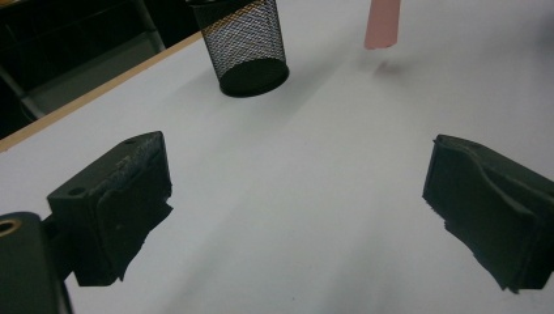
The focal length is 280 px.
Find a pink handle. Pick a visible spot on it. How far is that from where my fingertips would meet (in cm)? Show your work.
Where the fingertips would meet: pixel (289, 144), depth ~ 10.8 cm
Pink handle: pixel (382, 21), depth ~ 25.7 cm
Ahead = object depth - fingertip depth = 25.7 - 10.8 = 14.9 cm
Right of the fingertips ~ 9.1 cm
Down from the fingertips ~ -11.9 cm
Distance = sqrt(ahead**2 + right**2 + down**2) = sqrt(14.9**2 + 9.1**2 + (-11.9)**2) = 21.1 cm
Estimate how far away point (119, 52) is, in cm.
166.8
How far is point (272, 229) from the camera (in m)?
0.177
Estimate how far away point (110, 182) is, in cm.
6.4
